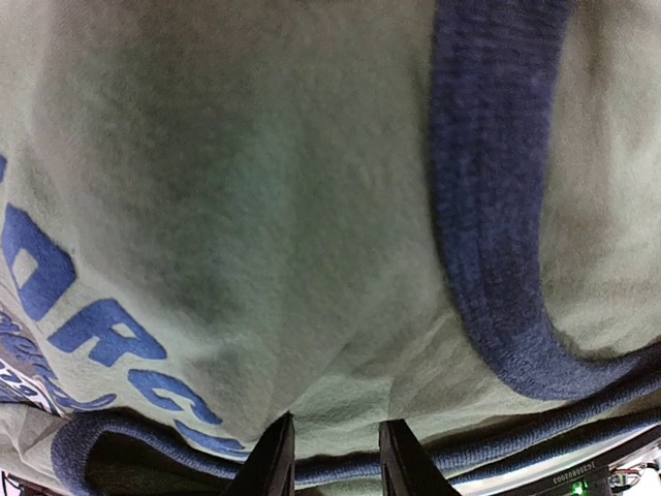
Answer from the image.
Q: So is the point at (358, 383) further from the camera than 200 millimetres, would you say? Reply YES or NO.
A: NO.
Q: does the point at (543, 375) exceed 120 millimetres in distance from the camera
Reply YES or NO.
A: NO.
Q: Estimate depth: the point at (215, 142). I need it in millimetres. Leave out the unit.
A: 43
Q: What depth does the camera see the point at (625, 298) at in millimetres? Leave out the unit.
A: 64
Q: From the camera, how far is the point at (521, 99) in millimetres? Leave out the unit.
A: 39
Q: Please give distance of the point at (521, 99) from the point at (518, 148). I need it in millimetres. Leave out the unit.
A: 7
Q: The point at (246, 243) — depth in millimetres? Leave out the unit.
A: 52
Q: How far back from the lens is the point at (518, 148) in millimetres? Leave out the unit.
A: 43
